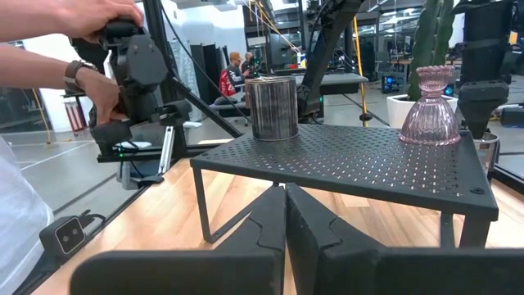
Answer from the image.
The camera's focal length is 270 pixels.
Depth-wise, along the approach, the black perforated tray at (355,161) lies in front of the fingers by 18 centimeters.
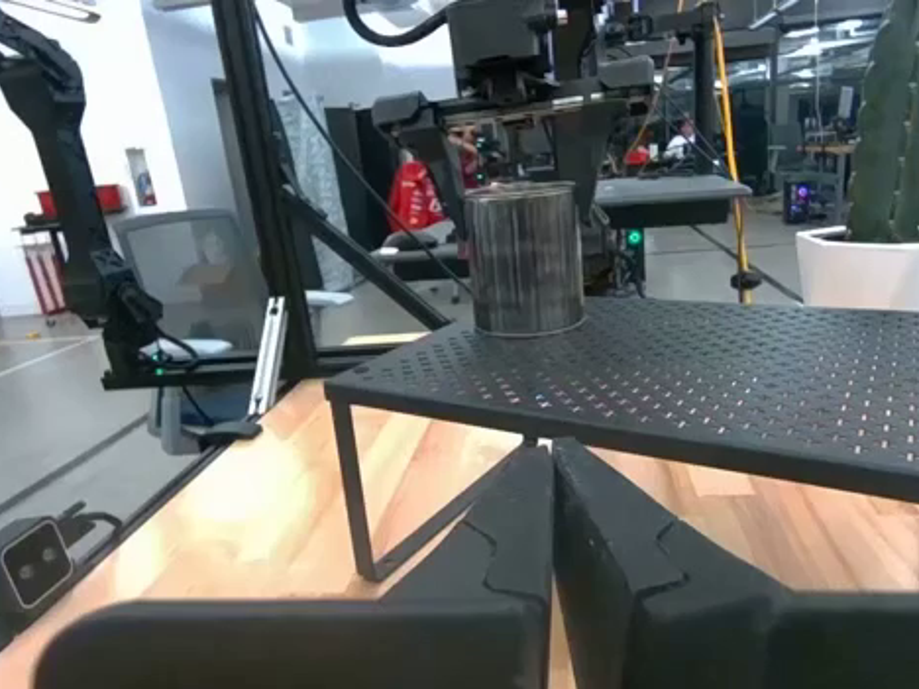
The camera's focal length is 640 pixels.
Depth-wise, along the approach, the black perforated tray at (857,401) lies in front of the fingers by 15 centimeters.
